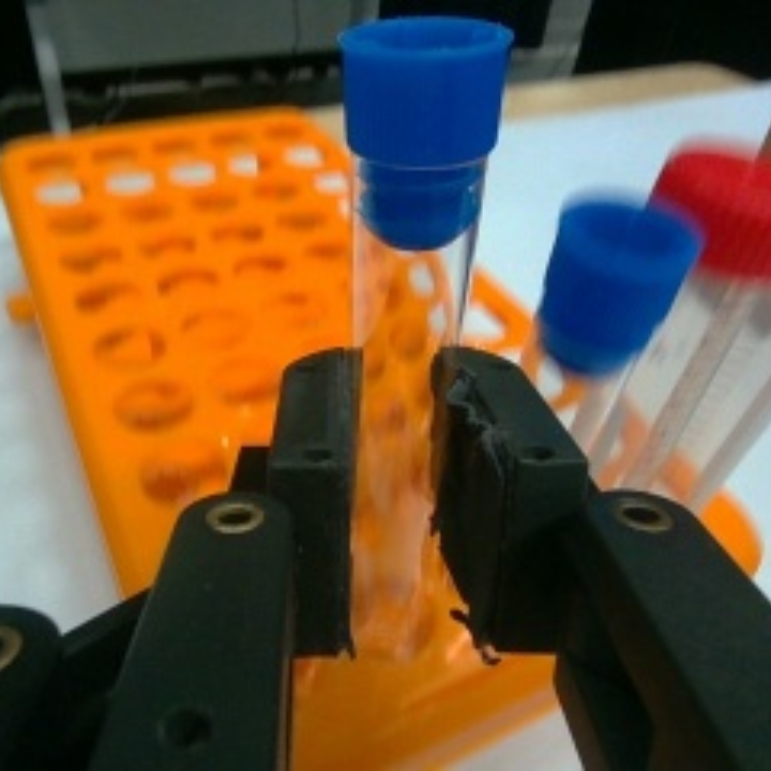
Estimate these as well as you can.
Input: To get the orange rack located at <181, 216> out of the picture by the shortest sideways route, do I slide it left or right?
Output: Left
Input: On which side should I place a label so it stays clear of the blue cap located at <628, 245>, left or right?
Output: Left
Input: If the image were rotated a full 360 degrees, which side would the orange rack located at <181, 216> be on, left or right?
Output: Left
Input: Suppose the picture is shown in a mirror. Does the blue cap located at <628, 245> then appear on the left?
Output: Yes
